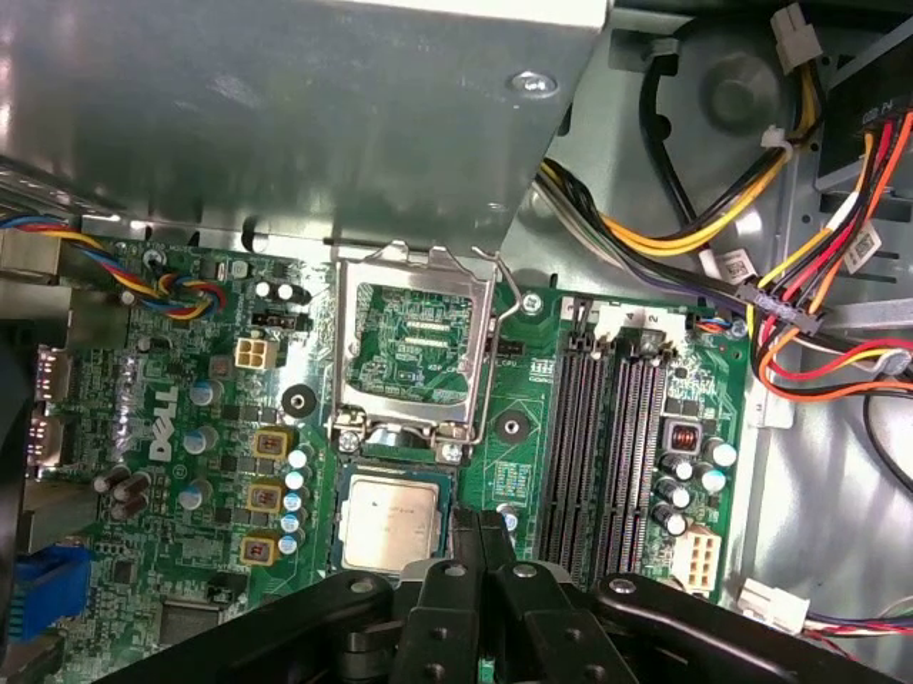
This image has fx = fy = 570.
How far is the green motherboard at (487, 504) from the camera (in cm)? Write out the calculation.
Physical size: about 23.8 cm
Edges: (65, 457), (727, 532)
Size in pixels = sqrt((727 - 65)^2 + (532 - 457)^2) = 666 px
Distance = focal length * physical size / size in pixels = 570 * 23.8 / 666 = 20.4 cm
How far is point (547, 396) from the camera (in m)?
0.20
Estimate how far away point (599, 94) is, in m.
0.21
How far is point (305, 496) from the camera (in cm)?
19.8
